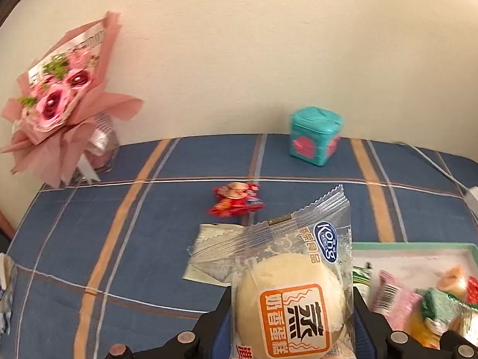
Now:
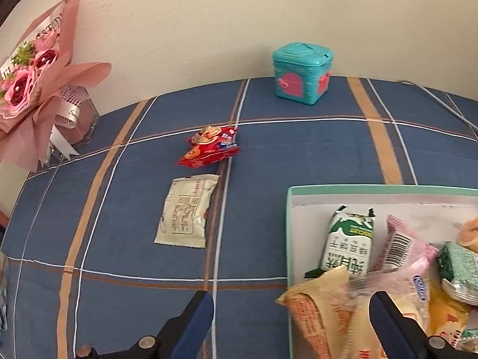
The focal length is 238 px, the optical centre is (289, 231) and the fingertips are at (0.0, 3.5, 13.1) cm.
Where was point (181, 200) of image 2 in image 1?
[210, 244]
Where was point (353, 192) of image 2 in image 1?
[354, 248]
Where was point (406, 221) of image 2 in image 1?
[395, 274]
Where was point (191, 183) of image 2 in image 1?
[219, 230]
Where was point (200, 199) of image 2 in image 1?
[227, 245]
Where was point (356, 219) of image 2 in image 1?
[356, 270]
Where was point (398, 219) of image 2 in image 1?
[388, 273]
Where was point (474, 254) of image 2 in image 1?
[452, 297]
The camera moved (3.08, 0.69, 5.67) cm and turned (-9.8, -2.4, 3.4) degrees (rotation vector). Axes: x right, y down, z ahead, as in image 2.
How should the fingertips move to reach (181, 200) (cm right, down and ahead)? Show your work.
Match in image 1: (210, 244)
Lens distortion: too large to triangulate
Estimated depth ≈ 24.3 cm
Right of the camera ≈ -12.0 cm
Down from the camera ≈ -3.4 cm
From the fingertips = (right, down, depth) - fingertips = (-12.0, -3.4, 24.3) - (0.0, 3.5, 13.1) = (-12.0, -6.9, 11.2) cm
Would the fingertips close on that exact spot? no
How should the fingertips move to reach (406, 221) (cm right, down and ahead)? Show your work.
Match in image 1: (395, 274)
Lens distortion: too large to triangulate
Estimated depth ≈ 24.4 cm
Right of the camera ≈ 13.0 cm
Down from the camera ≈ -1.1 cm
From the fingertips = (right, down, depth) - fingertips = (13.0, -1.1, 24.4) - (0.0, 3.5, 13.1) = (13.0, -4.6, 11.3) cm
Would the fingertips close on that exact spot? no
